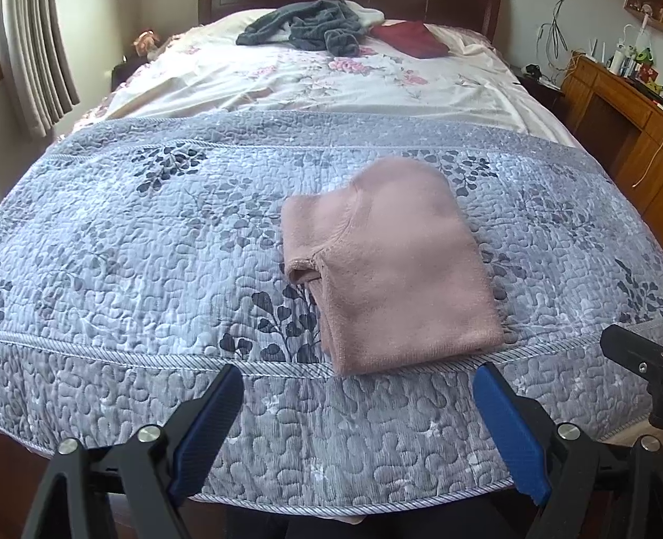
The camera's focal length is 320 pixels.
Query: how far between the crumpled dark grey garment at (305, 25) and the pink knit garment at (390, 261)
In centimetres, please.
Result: About 129.4 cm
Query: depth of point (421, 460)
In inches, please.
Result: About 11.0 in
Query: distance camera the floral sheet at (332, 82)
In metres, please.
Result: About 0.906 m
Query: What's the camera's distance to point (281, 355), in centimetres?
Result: About 35.2 cm
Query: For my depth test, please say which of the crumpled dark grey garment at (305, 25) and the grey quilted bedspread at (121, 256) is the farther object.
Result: The crumpled dark grey garment
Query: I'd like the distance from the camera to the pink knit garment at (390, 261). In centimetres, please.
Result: About 37.7 cm
